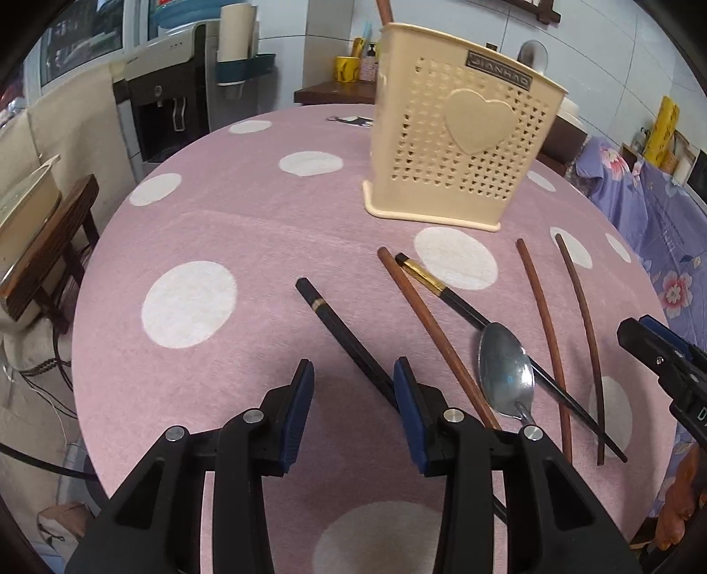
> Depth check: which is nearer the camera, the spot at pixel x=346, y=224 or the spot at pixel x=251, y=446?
spot at pixel x=251, y=446
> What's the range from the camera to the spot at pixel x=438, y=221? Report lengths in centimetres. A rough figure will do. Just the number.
22
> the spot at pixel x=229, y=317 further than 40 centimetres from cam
No
